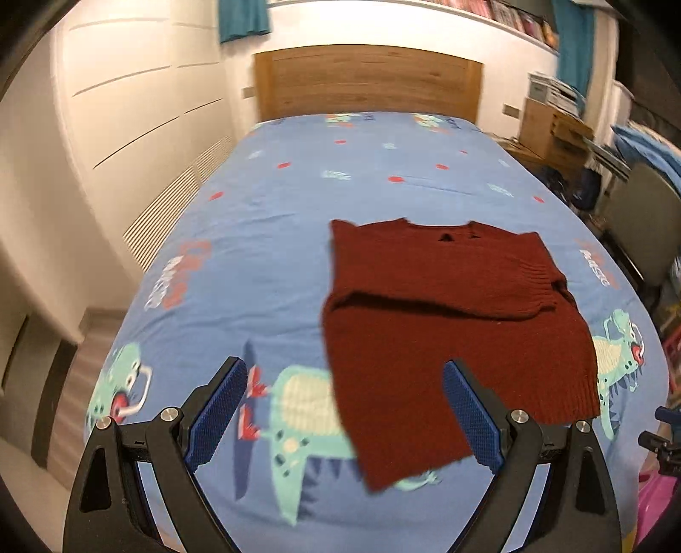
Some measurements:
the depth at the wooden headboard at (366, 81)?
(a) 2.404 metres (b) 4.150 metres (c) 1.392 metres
(c)
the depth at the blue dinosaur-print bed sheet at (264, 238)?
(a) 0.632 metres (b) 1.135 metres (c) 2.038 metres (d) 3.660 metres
(a)
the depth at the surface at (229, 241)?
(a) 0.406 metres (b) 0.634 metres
(b)
